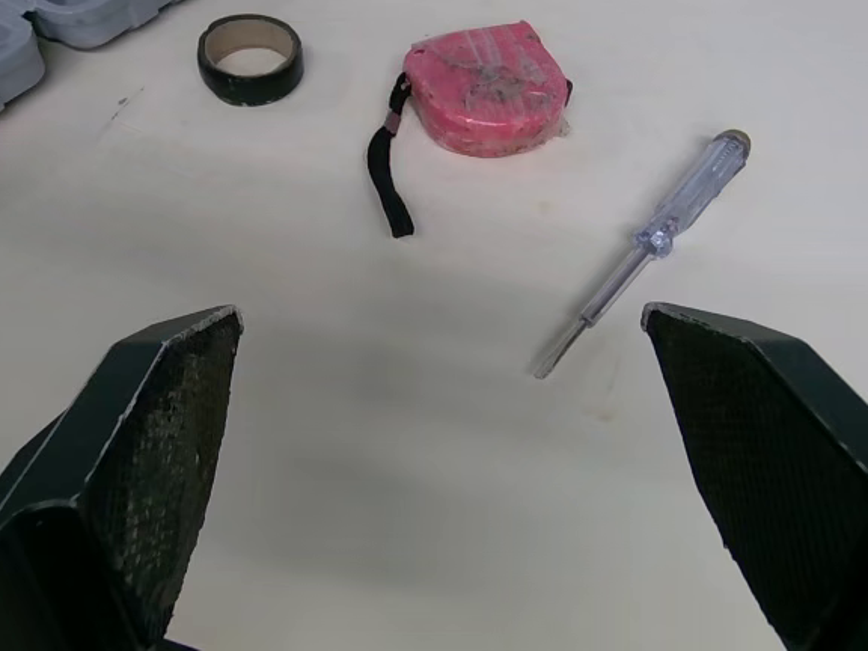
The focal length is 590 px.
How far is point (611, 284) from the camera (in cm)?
19.2
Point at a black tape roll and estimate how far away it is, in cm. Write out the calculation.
Location: (232, 33)
Edge pixels: (198, 64), (301, 55)
Span in pixels = √((301 − 198)² + (64 − 55)²) = 103 px
True span ≈ 4.1 cm
Distance = focal length × true span / span in pixels = 590 × 4.1 / 103 = 23.5 cm
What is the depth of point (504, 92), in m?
0.227
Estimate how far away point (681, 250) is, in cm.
20.0
